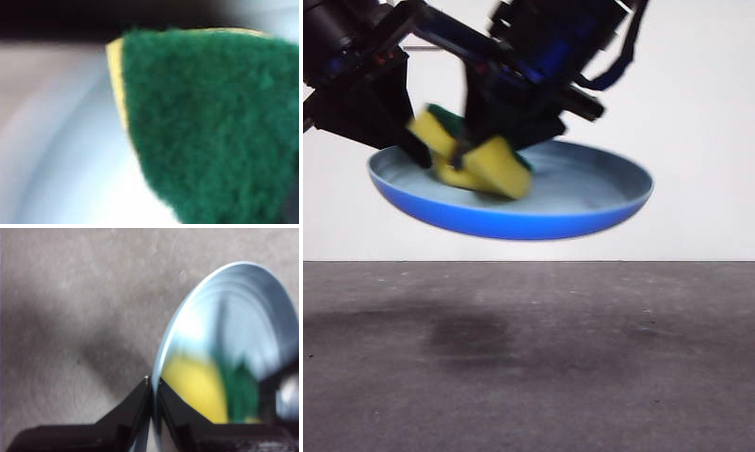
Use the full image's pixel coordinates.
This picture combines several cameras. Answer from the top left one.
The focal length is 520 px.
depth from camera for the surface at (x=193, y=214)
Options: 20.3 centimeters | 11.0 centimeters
11.0 centimeters
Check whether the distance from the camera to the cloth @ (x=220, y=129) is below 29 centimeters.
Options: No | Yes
Yes
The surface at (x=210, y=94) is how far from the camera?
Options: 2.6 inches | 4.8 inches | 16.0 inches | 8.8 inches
4.8 inches
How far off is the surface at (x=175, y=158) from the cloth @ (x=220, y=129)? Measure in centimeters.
1.2 centimeters
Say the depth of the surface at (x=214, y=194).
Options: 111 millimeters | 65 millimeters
111 millimeters
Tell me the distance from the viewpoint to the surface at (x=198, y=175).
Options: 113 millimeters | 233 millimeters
113 millimeters
